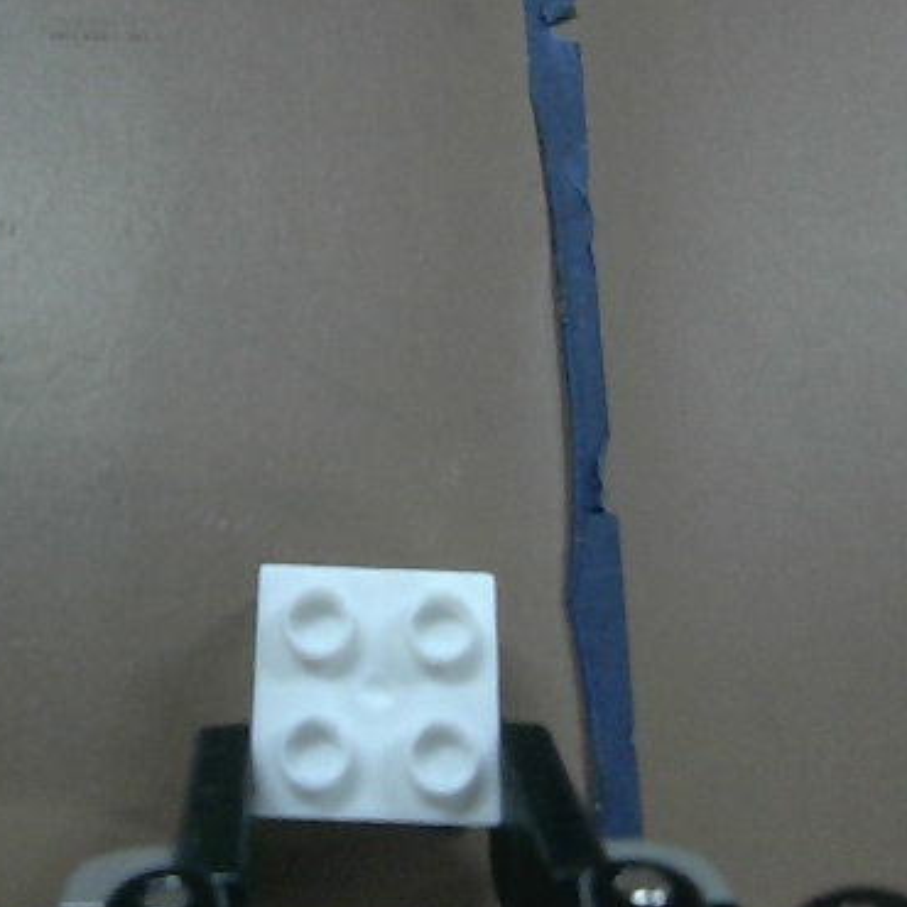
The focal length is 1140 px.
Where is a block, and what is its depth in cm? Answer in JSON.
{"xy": [376, 658], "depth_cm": 14.4}
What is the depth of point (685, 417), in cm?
18.8
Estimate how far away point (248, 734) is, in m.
0.147
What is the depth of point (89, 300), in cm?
19.1
